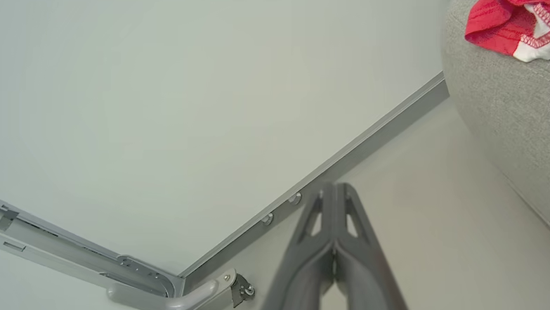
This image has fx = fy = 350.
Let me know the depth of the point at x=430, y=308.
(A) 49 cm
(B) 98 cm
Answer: A
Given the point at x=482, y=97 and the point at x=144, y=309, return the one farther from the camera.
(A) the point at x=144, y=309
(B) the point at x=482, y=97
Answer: A
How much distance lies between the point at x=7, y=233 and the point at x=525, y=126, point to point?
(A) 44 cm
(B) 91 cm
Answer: B
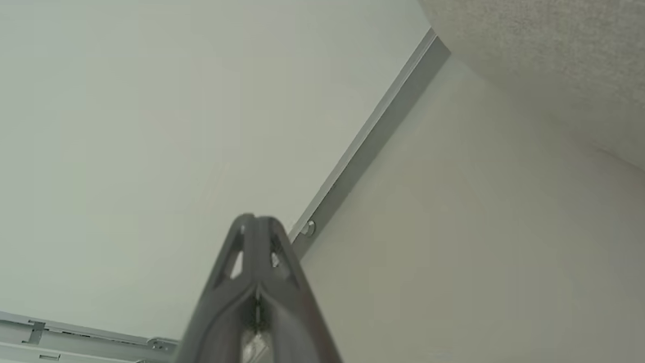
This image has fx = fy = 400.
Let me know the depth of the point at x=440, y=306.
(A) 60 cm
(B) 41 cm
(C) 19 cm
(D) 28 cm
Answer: A
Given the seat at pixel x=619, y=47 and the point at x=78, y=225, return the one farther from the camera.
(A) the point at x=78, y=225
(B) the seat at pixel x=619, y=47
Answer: A
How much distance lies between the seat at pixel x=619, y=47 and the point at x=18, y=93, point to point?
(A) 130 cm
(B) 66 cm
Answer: B
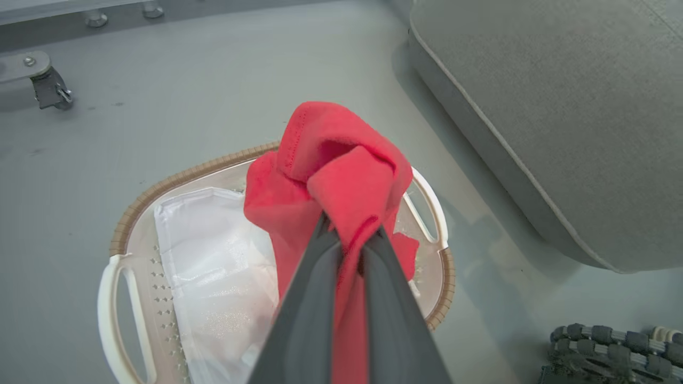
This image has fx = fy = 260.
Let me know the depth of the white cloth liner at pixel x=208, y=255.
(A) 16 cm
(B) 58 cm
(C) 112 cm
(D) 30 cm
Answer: D
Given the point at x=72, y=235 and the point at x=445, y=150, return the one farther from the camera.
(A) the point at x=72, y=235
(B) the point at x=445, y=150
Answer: B
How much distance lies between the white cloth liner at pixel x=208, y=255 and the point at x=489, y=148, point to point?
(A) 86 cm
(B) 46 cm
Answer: B
